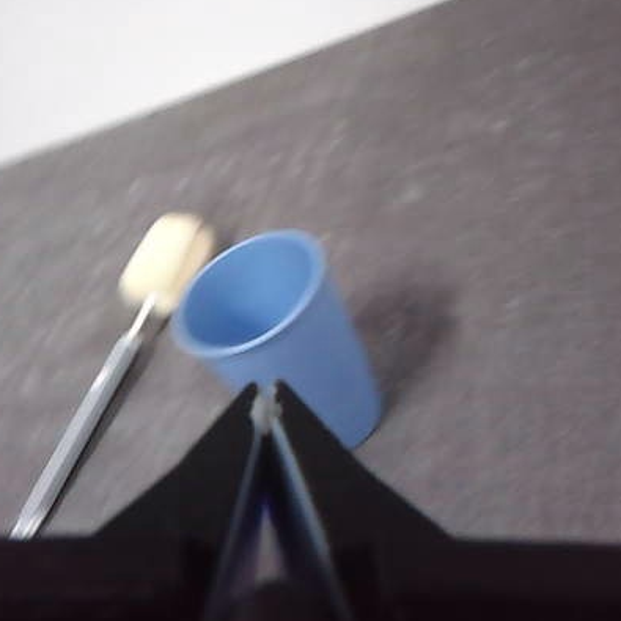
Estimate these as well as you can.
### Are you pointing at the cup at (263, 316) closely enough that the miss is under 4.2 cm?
Nope

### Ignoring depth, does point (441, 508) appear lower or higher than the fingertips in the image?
Point (441, 508) is lower in the image.

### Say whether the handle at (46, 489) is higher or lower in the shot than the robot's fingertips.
In the shot, the handle at (46, 489) appears lower than the robot's fingertips.

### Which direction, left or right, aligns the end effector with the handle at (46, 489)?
Pretty sure it's left.

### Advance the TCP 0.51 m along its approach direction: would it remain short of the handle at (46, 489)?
Nope

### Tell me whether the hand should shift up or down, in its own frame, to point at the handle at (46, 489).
The gripper should go down.

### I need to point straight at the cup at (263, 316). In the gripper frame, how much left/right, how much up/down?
Move 0.1 in left and 3.9 in down.

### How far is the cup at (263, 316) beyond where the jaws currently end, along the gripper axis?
Looks like 9.6 in.

